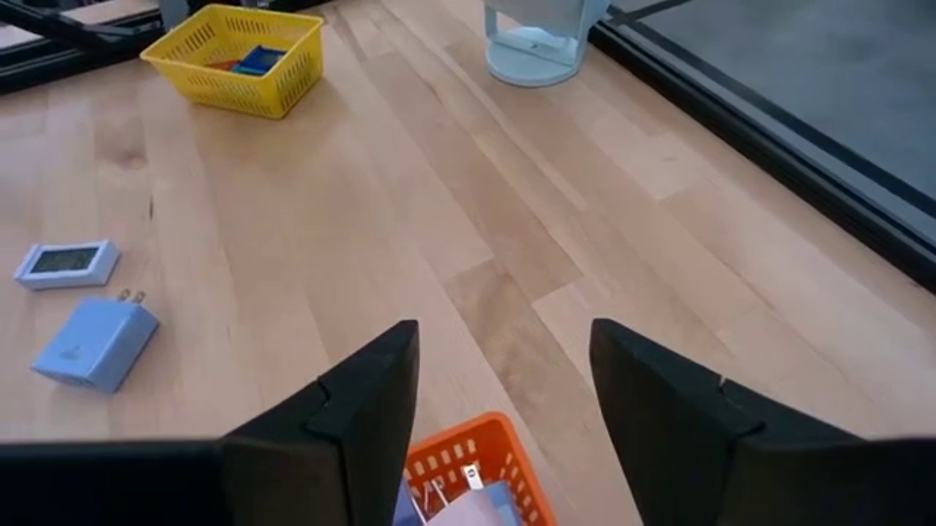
The three-part move needed to put the fingertips on the orange tray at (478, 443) is 4 millimetres left, 115 millimetres down and 95 millimetres forward.
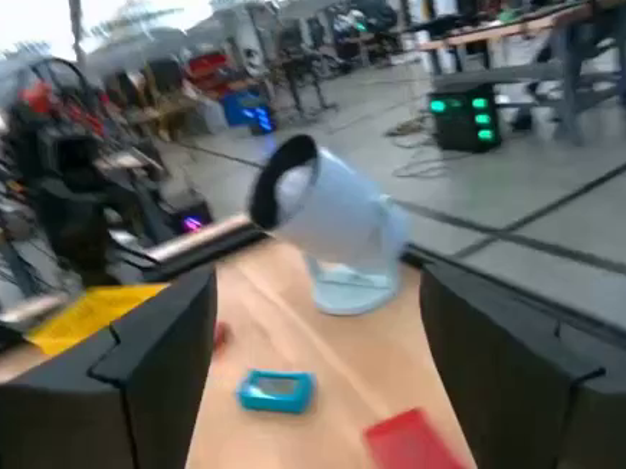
The three-part move needed to put the fingertips on the red block at (407, 446) is 71 millimetres right, 193 millimetres down and 130 millimetres forward.
